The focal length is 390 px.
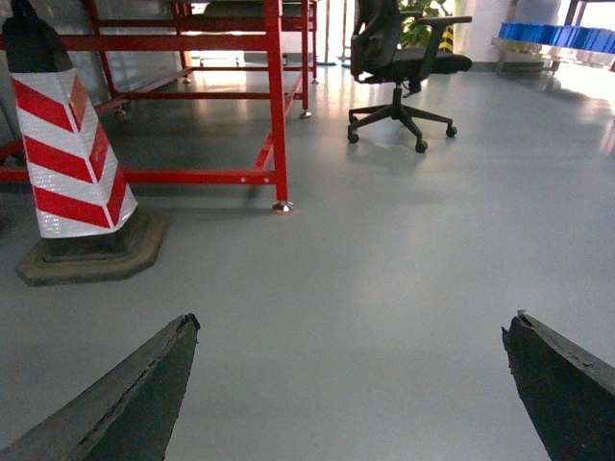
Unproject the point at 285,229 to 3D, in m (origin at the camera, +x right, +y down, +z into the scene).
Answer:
(-0.093, -0.035, 1.293)

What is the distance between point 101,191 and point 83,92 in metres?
0.26

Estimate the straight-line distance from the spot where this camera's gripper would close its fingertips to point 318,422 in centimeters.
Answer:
69.0

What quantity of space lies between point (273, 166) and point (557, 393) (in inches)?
68.54

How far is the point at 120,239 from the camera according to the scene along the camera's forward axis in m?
1.09

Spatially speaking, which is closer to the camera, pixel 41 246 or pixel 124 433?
pixel 124 433

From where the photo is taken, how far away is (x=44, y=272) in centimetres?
103.8

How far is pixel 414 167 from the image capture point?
178.0cm

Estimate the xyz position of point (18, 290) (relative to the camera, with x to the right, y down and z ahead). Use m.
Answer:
(-0.785, 0.136, 1.019)

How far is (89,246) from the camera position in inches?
42.29

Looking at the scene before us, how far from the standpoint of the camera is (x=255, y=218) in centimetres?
135.3

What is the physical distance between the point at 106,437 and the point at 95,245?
3.812 ft

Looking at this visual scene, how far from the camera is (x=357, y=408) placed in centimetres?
73.6

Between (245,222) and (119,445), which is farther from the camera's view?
(245,222)

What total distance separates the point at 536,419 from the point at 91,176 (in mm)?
1133

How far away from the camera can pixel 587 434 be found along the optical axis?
7.3 cm

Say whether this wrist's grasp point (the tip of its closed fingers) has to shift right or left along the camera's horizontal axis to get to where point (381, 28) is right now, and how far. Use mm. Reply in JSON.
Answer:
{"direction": "right", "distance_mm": 309}

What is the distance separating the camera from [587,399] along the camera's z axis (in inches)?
2.84

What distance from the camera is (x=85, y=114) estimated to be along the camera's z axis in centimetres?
100.1

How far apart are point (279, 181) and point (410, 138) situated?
111.5 cm

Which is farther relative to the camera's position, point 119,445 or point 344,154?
point 344,154

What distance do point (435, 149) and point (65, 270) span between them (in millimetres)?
1717

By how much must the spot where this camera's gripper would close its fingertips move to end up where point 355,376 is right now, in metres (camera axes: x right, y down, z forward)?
(0.077, 0.261, 0.695)

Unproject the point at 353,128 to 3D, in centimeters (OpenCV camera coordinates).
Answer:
(21.2, -59.6, 204.9)

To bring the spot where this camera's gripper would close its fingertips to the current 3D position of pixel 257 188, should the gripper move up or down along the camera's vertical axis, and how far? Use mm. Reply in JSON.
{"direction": "up", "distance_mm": 231}

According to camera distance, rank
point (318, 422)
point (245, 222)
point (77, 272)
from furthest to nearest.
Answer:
point (245, 222), point (77, 272), point (318, 422)

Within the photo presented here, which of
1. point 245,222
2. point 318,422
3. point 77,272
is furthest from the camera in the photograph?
point 245,222
